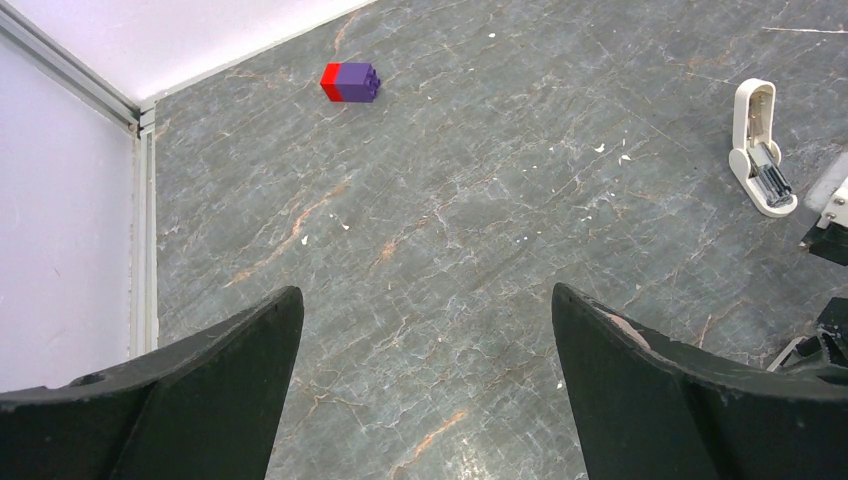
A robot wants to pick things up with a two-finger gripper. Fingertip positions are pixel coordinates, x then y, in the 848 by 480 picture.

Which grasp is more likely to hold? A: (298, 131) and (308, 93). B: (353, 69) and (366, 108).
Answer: B

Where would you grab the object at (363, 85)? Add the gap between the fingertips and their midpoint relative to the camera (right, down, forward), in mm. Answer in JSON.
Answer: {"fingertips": [[321, 94], [386, 88]], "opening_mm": 85, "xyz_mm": [-93, -180, 518]}

